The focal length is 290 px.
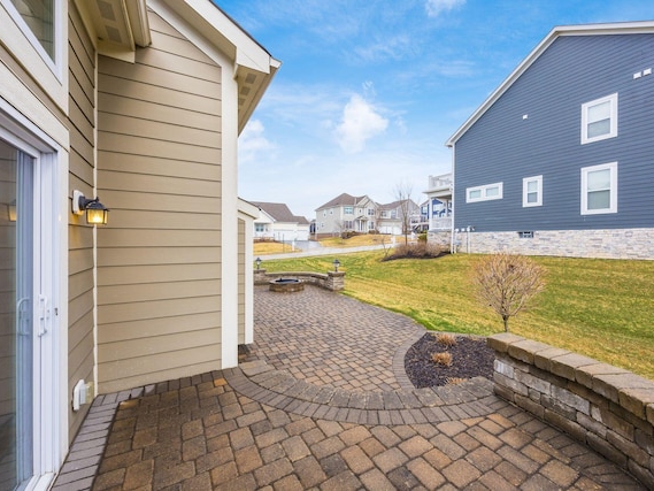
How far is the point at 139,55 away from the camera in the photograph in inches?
133

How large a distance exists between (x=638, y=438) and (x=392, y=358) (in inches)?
105

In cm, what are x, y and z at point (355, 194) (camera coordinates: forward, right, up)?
(4352, 435, 746)

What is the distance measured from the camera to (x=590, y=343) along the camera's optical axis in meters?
5.23

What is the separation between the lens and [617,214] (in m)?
10.2

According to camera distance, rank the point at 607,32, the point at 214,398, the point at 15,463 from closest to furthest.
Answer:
the point at 15,463 → the point at 214,398 → the point at 607,32

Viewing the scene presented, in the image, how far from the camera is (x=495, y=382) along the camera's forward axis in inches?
120

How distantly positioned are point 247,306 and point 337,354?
1.63m

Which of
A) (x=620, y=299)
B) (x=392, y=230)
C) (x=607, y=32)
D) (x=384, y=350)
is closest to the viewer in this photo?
(x=384, y=350)

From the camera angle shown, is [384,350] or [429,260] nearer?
[384,350]

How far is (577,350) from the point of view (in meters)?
4.88

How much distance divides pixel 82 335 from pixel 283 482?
2.24 m

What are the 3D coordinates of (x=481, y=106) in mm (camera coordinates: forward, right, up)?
(14576, 7796, 7006)

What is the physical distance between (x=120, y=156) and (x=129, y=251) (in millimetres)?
1016

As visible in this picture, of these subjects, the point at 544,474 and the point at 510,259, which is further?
the point at 510,259

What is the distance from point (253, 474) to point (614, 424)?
263 centimetres

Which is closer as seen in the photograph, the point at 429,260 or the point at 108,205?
the point at 108,205

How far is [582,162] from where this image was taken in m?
11.1

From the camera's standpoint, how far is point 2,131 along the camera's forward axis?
1.74 metres

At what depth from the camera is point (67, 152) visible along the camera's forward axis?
95.0 inches

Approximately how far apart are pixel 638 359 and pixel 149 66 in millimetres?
8036

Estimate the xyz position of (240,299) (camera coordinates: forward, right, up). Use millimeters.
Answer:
(4831, -1384, -878)

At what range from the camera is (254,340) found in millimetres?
5110
